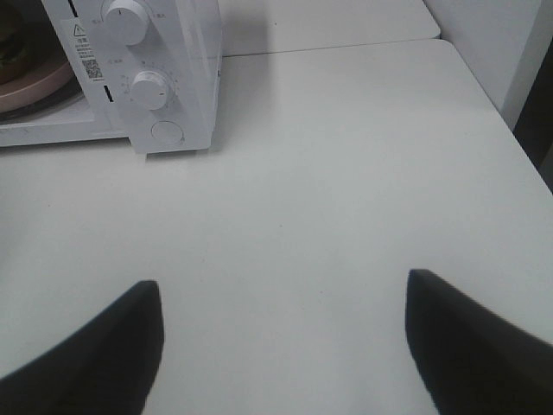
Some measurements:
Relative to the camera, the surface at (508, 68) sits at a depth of fifty-two centimetres.
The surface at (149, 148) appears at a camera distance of fifty-one centimetres.
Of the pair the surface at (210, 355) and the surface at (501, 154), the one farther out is the surface at (501, 154).
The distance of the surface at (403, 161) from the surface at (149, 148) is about thirty centimetres.
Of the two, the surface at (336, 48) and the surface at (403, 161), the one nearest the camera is the surface at (403, 161).
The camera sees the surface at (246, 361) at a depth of thirty-six centimetres.
